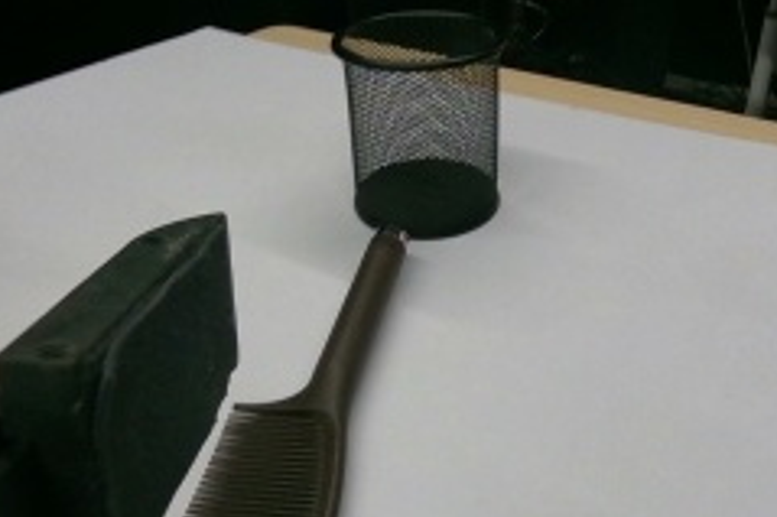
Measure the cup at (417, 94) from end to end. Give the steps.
Physical size: about 12.6 cm
Endpoints: (417, 11), (417, 235)
Apparent size = 235 - 11 = 224 px
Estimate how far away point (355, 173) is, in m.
0.382
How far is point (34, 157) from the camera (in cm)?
46.6
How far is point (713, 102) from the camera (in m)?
2.014
